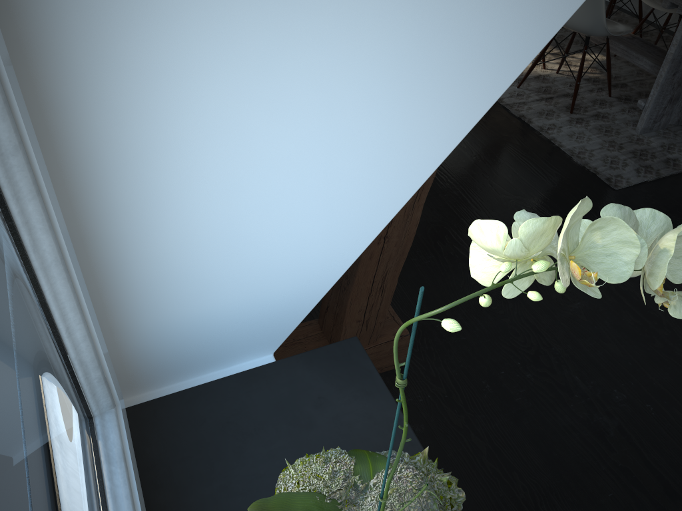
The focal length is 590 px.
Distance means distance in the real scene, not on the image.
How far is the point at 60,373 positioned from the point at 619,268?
439 centimetres

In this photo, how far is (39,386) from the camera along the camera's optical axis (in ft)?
14.5

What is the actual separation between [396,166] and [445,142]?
63 mm

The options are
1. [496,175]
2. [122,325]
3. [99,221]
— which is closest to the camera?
[99,221]

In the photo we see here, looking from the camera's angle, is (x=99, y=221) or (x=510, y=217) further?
(x=510, y=217)

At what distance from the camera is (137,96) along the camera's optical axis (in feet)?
1.61

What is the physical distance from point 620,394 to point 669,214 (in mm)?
1160

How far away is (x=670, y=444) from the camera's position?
1792 millimetres

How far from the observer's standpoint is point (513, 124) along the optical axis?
3.26 meters

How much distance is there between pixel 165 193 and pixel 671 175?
301 cm

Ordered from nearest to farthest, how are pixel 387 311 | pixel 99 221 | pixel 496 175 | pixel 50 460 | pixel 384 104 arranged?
pixel 99 221 < pixel 384 104 < pixel 387 311 < pixel 496 175 < pixel 50 460

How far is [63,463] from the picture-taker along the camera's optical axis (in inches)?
166

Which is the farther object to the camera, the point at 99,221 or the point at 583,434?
the point at 583,434

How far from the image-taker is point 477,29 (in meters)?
0.59

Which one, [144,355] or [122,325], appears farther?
[144,355]

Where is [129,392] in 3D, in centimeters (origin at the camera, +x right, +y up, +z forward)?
(-26, -17, 71)

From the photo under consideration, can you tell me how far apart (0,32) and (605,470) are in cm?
183

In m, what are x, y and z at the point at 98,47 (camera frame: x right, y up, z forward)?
(-0.19, 0.16, 0.46)

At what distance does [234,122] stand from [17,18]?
0.19 metres

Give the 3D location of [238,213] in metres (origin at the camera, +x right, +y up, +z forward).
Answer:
(-0.11, 0.04, 0.61)

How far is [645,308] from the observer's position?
2.23m

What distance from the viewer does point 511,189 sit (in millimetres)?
2786

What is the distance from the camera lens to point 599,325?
2153 millimetres
